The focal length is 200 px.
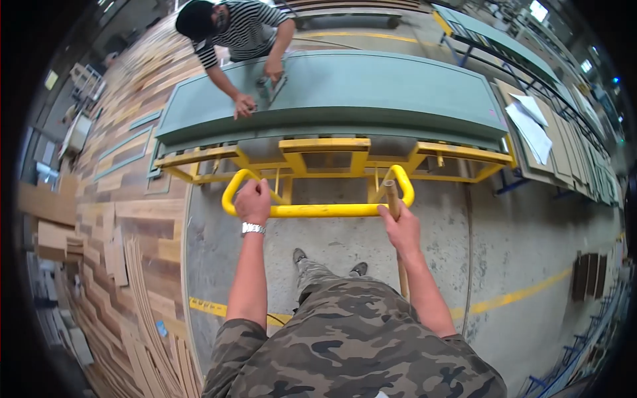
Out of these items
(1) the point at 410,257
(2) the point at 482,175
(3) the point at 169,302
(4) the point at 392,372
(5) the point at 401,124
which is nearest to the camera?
(4) the point at 392,372

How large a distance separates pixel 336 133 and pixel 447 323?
89.6 centimetres

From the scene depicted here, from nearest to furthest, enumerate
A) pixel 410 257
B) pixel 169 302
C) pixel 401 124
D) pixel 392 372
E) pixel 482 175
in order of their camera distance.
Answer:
pixel 392 372, pixel 410 257, pixel 401 124, pixel 482 175, pixel 169 302

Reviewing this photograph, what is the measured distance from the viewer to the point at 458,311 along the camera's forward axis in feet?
4.18

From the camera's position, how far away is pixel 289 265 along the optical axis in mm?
1444

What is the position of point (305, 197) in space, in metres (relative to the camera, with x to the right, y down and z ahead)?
(-0.188, -0.101, 1.545)

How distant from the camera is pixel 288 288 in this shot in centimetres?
140.0

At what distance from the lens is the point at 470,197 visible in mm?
1414

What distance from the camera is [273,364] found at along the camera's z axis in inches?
7.67

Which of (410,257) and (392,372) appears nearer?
(392,372)

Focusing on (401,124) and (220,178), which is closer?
(401,124)

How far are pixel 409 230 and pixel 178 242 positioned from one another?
1855mm

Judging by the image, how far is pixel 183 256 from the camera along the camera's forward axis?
56.34 inches

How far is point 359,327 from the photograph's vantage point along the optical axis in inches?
11.21

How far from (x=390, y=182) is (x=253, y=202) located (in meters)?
0.33

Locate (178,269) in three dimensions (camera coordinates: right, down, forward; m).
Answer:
(-1.363, 0.527, 1.400)

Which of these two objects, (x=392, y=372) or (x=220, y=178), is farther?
(x=220, y=178)

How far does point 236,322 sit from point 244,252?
173 millimetres

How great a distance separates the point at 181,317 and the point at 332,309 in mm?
1893

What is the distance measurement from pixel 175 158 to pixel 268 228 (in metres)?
0.84

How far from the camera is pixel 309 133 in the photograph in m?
0.99

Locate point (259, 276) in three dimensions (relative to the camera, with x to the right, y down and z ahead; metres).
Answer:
(-0.159, 0.150, 0.427)

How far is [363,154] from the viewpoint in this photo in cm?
104.5
